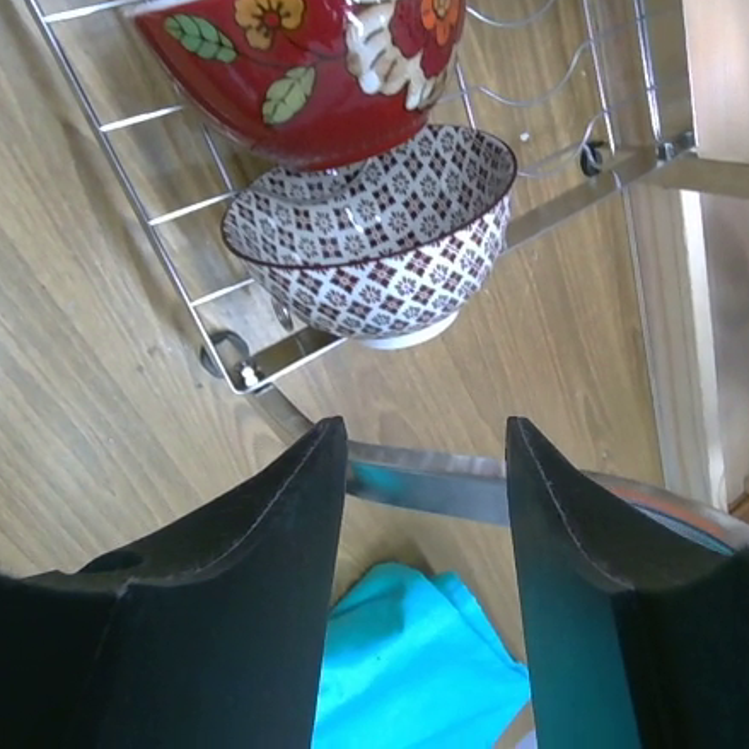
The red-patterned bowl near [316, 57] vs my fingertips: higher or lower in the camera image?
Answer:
higher
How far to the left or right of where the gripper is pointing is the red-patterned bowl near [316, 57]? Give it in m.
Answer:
left: 0.03
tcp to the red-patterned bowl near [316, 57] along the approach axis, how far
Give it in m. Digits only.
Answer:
0.10
